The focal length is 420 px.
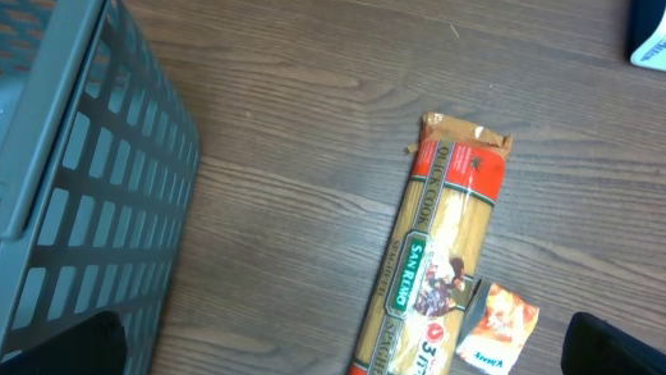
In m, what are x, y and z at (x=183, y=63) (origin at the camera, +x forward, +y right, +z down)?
(0.446, -0.160, -0.133)

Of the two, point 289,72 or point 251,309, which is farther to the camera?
point 289,72

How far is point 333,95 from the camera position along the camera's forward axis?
0.44 metres

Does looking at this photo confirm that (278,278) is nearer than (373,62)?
Yes

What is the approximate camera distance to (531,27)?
45.3 centimetres

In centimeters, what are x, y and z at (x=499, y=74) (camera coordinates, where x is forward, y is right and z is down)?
(44.3, 17.9, -12.1)

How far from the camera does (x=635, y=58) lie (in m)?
0.43

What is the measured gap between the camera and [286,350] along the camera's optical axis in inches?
15.59

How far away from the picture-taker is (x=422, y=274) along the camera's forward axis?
37.2 cm

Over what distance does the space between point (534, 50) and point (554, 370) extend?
0.33 meters

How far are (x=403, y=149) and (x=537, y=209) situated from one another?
14.9 cm

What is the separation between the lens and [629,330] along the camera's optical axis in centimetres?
39.7

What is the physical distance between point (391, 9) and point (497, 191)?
228 mm

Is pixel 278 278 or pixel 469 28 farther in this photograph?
pixel 469 28

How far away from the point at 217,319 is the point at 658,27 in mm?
513

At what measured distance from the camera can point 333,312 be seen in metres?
0.40

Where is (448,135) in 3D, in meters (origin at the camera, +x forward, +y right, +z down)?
(0.406, 0.113, -0.051)

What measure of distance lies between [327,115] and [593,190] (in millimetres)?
285

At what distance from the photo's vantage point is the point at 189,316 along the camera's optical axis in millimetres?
402

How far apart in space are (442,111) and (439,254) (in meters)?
0.15

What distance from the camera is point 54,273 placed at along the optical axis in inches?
7.84
